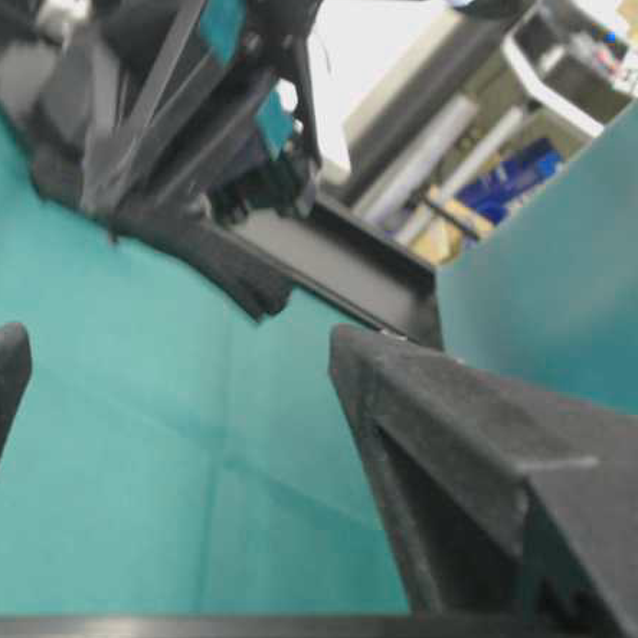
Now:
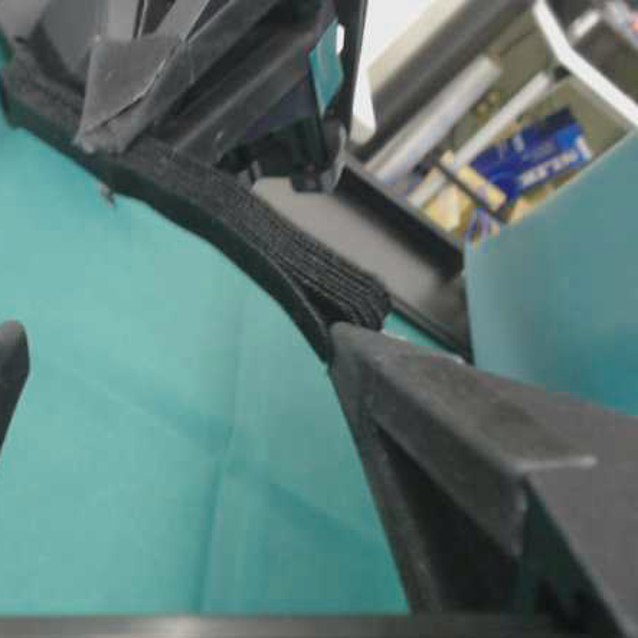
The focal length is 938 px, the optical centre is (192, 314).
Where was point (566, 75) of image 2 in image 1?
[539, 107]
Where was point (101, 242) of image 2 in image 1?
[104, 281]
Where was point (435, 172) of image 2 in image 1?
[423, 206]
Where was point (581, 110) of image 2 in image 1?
[557, 138]
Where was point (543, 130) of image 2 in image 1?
[524, 159]
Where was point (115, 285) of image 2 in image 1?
[118, 317]
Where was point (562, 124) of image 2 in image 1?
[541, 153]
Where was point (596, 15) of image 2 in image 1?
[562, 48]
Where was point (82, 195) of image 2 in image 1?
[85, 242]
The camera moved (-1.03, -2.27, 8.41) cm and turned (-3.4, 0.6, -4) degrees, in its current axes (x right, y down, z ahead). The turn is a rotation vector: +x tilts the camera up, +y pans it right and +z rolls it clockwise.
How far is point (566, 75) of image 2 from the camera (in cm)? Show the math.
In image 1: (539, 107)
Lens distortion: small
Corrected for the turn = (539, 107) rotated by (3.4, -0.6, 4) degrees = (548, 74)
Parallax in x = 548 − 566 = -18 px
Pixels from centre = 548 − 192 = 356 px
Depth = (focal length × move right − pixels from centre × move ahead) / parallax = (938 × (-1.03) − 356 × 8.41) / (-18) = (-966.14 − 2993.96) / (-18) = -3960.1 / (-18) = 220.0 cm
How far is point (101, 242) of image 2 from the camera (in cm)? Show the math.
In image 1: (104, 281)
Lens distortion: small
Corrected for the turn = (104, 281) rotated by (3.4, -0.6, 4) degrees = (98, 219)
Parallax in y = 219 − 242 = -23 px
Pixels from centre = 219 − 314 = -95 px
Depth = (focal length × move down − pixels from centre × move ahead) / parallax = (938 × (-2.27) − (-95) × 8.41) / (-23) = (-2129.26 − (-798.95)) / (-23) = -1330.31 / (-23) = 57.8 cm
